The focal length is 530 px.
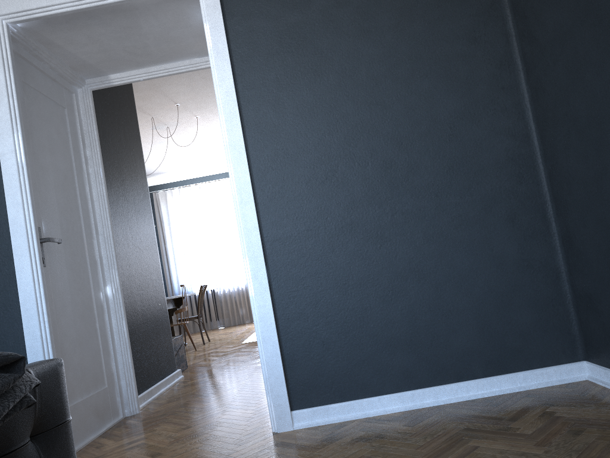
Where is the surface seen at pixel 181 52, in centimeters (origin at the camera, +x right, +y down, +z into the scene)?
(-80, -119, 340)

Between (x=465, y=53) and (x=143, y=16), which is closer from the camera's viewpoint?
(x=465, y=53)

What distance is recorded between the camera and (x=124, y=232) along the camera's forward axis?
154 inches

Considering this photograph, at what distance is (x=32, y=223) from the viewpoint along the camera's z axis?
2544mm

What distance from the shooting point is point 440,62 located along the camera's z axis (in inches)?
99.4

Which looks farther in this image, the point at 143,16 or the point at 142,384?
the point at 142,384

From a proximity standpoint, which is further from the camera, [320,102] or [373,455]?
[320,102]

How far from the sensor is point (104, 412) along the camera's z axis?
3.12 meters

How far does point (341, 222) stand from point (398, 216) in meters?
0.27

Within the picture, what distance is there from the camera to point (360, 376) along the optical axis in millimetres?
2440

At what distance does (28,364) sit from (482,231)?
6.30ft

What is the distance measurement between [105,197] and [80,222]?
0.97ft

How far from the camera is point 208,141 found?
8.22 metres

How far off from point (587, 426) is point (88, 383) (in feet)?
8.23

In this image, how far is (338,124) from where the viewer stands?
2.52 m

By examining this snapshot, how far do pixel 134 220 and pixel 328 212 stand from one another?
2.21 m

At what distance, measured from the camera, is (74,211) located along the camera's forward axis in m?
3.22

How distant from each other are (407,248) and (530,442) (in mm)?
987

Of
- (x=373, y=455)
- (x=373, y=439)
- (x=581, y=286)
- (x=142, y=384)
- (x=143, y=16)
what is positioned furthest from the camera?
(x=142, y=384)

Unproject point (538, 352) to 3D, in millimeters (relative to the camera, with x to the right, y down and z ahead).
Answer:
(1067, 527, 2416)

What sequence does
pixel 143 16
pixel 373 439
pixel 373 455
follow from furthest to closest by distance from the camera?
pixel 143 16 → pixel 373 439 → pixel 373 455

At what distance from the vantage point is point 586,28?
1926 mm

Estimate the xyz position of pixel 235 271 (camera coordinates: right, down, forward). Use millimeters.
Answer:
(-1315, 636, 10011)
